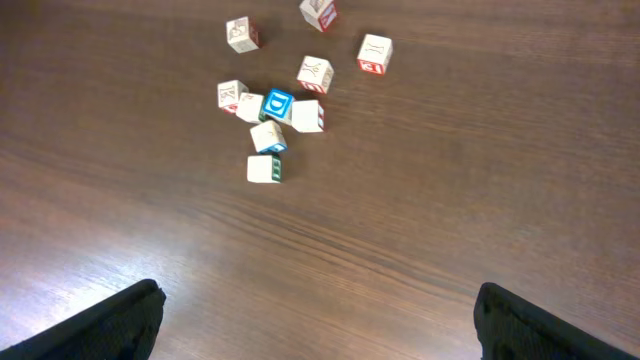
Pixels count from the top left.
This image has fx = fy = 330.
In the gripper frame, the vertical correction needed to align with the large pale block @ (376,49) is 5 centimetres up.
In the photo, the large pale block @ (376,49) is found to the right of the gripper.
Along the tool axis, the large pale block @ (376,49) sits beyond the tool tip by 32 centimetres.
